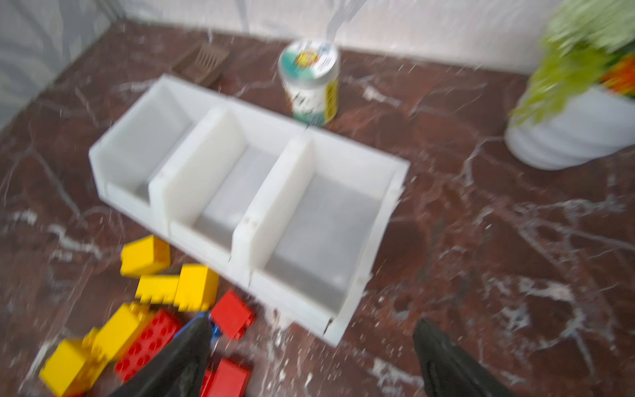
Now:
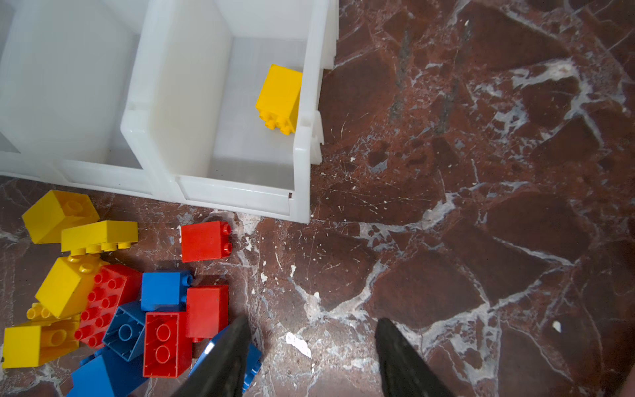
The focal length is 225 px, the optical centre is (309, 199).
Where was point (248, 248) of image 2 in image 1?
[277, 342]
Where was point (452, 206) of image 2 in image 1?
hidden
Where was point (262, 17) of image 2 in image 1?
[342, 174]
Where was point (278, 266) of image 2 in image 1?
[297, 370]
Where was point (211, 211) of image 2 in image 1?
[258, 298]
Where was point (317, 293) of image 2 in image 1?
out of view
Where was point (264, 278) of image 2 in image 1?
[282, 376]
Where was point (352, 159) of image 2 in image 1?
[381, 299]
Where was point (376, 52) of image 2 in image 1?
[416, 222]
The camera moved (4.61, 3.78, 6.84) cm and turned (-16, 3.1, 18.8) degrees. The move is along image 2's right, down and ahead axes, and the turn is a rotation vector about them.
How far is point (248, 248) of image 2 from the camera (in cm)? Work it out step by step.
In image 1: (277, 342)
Lens distortion: small, but non-square pixels can throw off triangulation
Estimated depth ≈ 21.2 cm
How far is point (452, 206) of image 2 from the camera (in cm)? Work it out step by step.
In image 1: hidden, so can't triangulate
Estimated depth ≈ 19.2 cm
